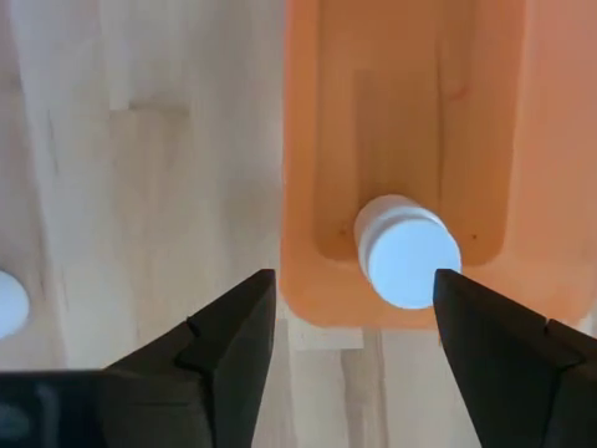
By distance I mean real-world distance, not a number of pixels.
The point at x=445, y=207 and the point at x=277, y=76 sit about 114 millimeters from each other.
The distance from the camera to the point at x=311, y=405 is 241 millimeters.
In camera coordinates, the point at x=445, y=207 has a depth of 216 millimeters.
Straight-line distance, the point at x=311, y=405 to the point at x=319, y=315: 57 millimeters.
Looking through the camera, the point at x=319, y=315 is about 231 millimeters away.
